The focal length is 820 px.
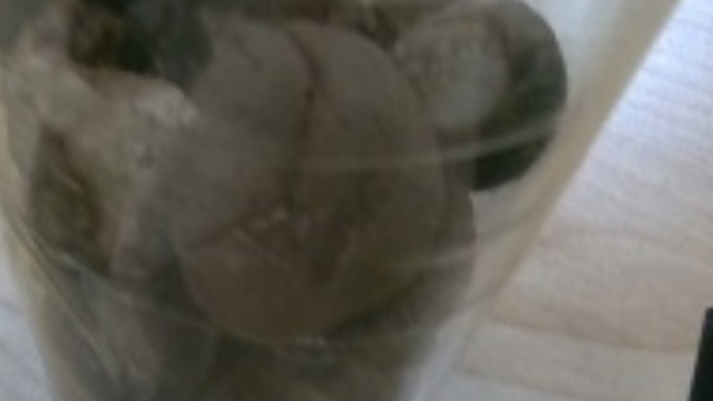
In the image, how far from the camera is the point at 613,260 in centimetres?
15.1

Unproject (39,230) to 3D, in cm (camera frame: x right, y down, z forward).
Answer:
(-2.9, 0.3, 7.2)

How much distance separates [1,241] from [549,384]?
0.09 m

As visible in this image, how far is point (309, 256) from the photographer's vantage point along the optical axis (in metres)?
0.07

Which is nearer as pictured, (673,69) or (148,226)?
(148,226)

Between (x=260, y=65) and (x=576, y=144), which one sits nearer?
(x=260, y=65)

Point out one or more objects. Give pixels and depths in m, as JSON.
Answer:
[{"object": "jar", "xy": [257, 196], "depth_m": 0.064}]

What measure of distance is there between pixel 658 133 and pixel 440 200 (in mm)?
114

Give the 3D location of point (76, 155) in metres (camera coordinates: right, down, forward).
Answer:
(-0.023, -0.004, 0.067)

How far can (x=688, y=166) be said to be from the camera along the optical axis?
0.554 feet

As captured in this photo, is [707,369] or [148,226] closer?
[148,226]

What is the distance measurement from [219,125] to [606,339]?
0.10 m

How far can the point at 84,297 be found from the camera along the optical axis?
78mm

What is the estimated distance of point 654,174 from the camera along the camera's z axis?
16.6 cm

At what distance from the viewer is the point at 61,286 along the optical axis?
0.08 meters

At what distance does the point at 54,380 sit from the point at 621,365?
0.09 m

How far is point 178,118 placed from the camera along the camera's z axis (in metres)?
0.07

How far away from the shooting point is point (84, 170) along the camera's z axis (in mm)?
67
